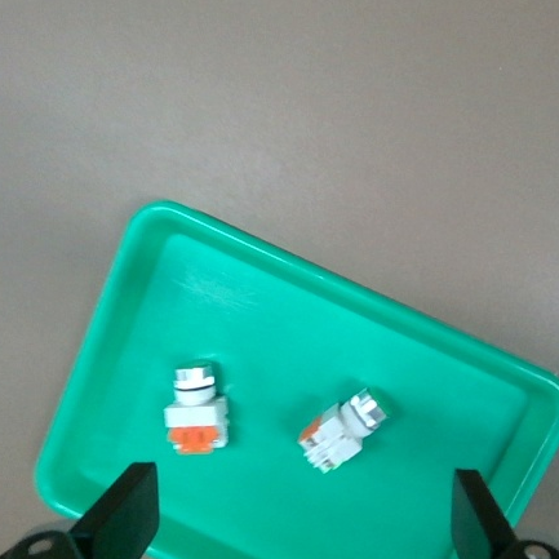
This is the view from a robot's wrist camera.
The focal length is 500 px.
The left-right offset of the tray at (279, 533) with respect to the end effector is 0.035 m left.
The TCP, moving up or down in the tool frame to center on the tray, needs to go 0.135 m down.
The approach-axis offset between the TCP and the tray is 0.216 m.
